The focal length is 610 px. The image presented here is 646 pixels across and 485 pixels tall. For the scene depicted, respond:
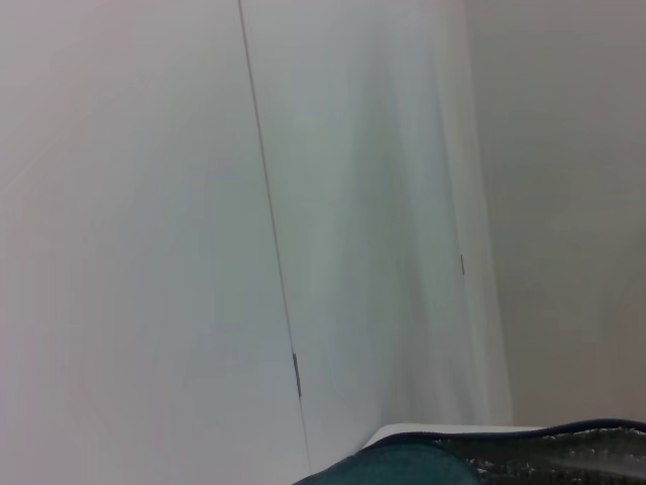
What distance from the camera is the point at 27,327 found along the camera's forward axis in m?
0.332

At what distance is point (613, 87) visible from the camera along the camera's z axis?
1.432m

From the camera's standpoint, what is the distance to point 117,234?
15.61 inches

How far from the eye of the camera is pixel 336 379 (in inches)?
26.71

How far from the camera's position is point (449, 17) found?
1.342 m

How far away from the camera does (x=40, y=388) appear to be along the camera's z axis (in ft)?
1.104

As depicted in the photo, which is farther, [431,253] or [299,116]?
[431,253]

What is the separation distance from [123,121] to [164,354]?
160 mm

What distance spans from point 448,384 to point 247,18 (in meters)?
0.747

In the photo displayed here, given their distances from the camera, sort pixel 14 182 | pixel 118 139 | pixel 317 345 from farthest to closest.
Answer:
pixel 317 345
pixel 118 139
pixel 14 182

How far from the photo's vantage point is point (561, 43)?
4.797 ft

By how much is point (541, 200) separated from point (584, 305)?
10.88 inches

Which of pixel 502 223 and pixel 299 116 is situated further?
pixel 502 223

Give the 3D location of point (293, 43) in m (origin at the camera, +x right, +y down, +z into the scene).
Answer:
(-0.024, -0.211, 0.645)

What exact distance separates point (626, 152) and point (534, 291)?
390mm

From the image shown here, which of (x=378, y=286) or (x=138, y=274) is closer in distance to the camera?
(x=138, y=274)

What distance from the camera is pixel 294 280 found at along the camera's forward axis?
0.608 meters

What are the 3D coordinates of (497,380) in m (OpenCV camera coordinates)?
(0.427, 0.318, 1.462)

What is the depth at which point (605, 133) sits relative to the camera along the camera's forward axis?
144.9cm

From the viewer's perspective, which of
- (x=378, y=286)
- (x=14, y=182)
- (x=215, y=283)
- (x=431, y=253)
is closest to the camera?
(x=14, y=182)

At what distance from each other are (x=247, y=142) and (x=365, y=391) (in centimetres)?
35.8

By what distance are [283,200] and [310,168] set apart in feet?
0.245

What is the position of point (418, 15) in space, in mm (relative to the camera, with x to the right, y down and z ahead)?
(182, -411, 1106)
